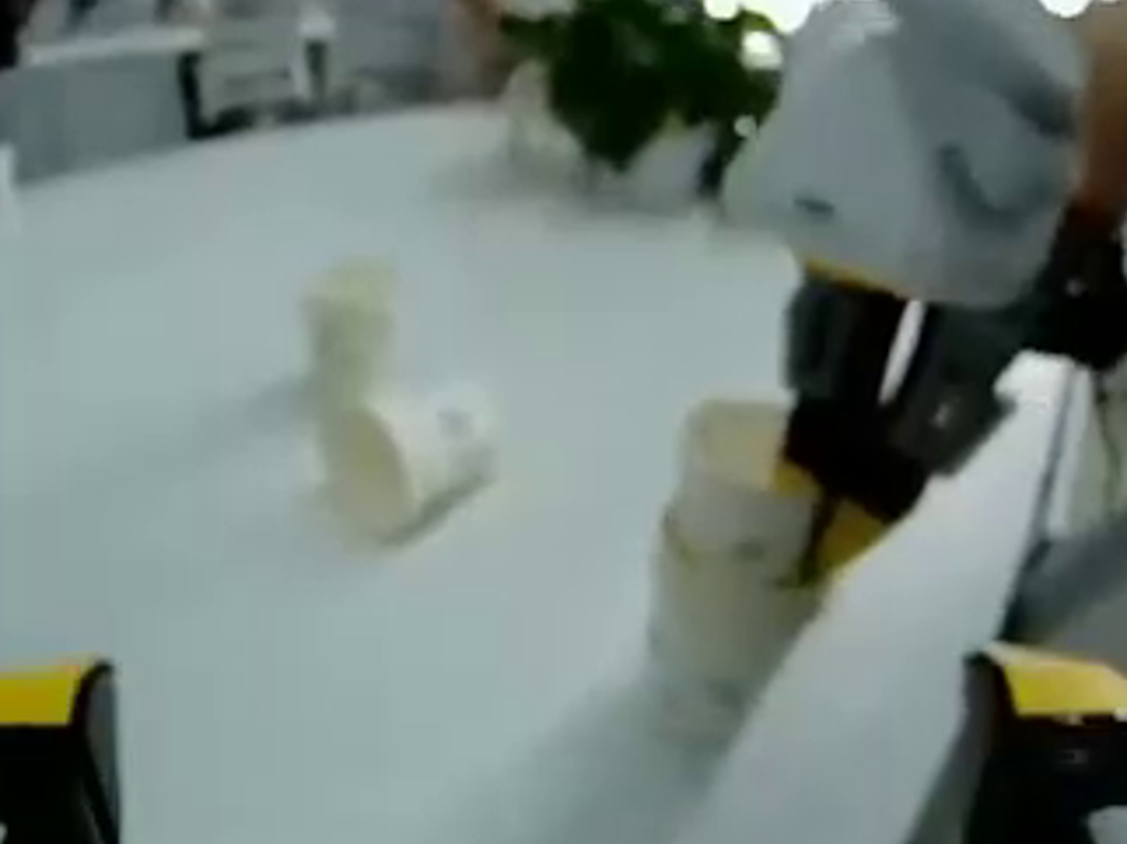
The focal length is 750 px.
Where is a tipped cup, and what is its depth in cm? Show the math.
Location: (414, 457)
Edges: (382, 393), (439, 509)
Size in pixels = √((439 − 382)² + (509 − 393)²) = 129 px
Actual size ≈ 8.6 cm
Depth = focal length × actual size / size in pixels = 750 × 8.6 / 129 = 50.0 cm
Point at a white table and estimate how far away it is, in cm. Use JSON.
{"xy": [26, 506], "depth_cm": 47.5}
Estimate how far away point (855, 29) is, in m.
0.156
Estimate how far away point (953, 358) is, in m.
0.212
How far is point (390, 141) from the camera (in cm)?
151.8
